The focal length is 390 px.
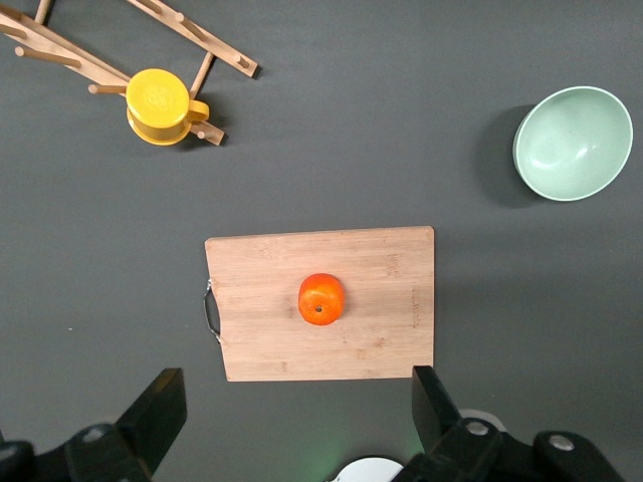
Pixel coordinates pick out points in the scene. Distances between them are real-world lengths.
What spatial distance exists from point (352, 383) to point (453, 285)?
225mm

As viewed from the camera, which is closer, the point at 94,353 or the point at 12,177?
the point at 12,177

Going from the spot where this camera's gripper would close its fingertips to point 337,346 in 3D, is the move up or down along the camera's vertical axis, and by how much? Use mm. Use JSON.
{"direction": "down", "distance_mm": 95}

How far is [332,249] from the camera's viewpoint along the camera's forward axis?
56.1 centimetres

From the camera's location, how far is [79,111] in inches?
21.55

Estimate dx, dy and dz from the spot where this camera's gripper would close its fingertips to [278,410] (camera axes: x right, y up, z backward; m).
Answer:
(-0.066, -0.214, -0.486)

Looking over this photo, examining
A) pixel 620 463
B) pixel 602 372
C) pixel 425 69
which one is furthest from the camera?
pixel 620 463

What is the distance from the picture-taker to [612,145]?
476mm

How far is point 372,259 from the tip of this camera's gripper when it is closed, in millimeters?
406

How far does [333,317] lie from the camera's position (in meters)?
0.532

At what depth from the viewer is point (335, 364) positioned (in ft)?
1.998

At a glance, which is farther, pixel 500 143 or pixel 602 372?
pixel 602 372

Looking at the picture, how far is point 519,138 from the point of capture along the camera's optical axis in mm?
477

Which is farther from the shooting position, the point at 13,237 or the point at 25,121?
the point at 13,237

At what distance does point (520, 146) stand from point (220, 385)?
57.8cm

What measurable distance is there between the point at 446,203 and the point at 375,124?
0.148 metres

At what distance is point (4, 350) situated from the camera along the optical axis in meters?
0.657

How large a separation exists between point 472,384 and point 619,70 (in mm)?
479

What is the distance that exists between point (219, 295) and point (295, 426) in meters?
0.263

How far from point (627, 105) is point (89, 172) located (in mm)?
743

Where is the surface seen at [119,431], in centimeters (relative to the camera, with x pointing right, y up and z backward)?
(-5.9, -5.3, -11.0)

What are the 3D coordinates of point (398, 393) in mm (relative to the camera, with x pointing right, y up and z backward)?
(119, -239, -627)

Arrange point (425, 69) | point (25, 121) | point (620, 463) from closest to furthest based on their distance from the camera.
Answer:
point (425, 69), point (25, 121), point (620, 463)

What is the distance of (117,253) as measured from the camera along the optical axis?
0.599 meters

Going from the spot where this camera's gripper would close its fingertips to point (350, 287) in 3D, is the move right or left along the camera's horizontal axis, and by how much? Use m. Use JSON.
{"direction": "right", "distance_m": 0.048}

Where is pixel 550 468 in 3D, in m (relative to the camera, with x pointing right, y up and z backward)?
(0.053, -0.052, -0.090)

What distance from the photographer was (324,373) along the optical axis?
2.017ft
